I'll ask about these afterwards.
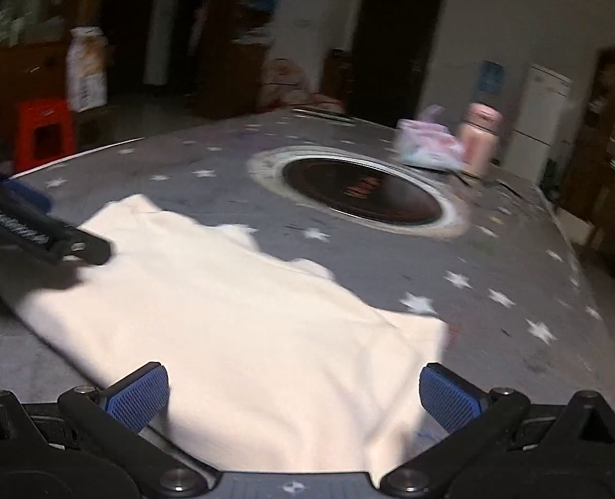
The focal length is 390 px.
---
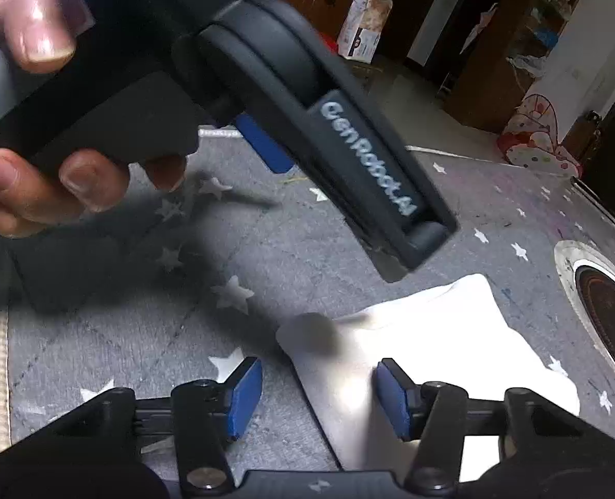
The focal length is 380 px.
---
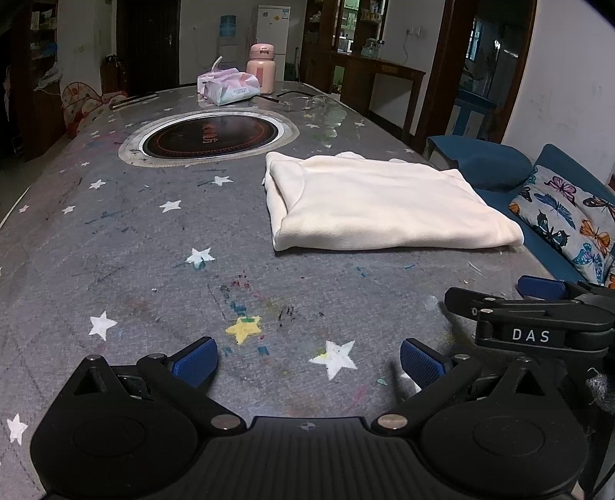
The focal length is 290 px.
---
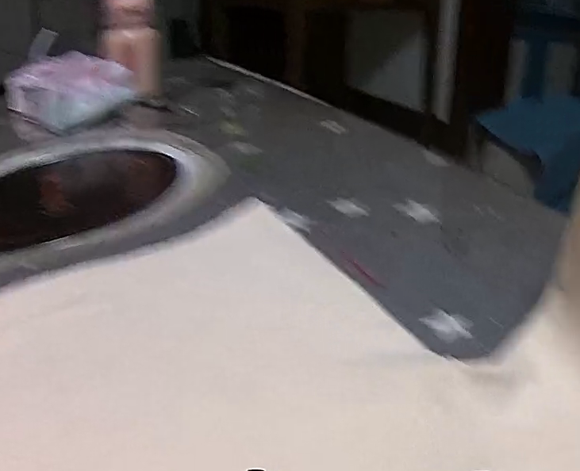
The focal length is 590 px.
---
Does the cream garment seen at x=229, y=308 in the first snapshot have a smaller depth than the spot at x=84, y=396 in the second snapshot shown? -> nope
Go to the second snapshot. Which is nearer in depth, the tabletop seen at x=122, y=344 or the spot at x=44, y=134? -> spot at x=44, y=134
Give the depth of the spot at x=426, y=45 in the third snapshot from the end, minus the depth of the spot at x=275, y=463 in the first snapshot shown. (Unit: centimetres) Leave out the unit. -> 407.2
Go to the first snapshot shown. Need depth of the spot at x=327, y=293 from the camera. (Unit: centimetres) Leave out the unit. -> 24.3
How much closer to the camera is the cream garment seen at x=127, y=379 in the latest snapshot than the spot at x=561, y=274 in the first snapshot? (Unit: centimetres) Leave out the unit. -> 16.5
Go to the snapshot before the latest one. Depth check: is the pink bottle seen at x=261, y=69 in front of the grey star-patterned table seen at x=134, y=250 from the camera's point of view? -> nope
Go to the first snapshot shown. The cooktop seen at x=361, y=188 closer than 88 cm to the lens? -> yep
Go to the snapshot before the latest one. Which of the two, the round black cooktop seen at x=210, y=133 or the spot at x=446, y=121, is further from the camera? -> spot at x=446, y=121
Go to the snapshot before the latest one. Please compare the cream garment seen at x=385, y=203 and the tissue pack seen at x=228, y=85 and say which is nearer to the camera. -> cream garment
